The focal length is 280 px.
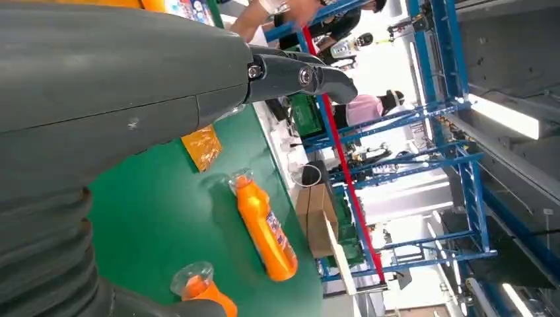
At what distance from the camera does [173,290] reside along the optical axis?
1.313 ft

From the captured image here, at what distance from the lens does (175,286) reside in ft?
1.324

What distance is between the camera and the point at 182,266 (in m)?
0.434

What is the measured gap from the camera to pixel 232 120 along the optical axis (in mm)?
747
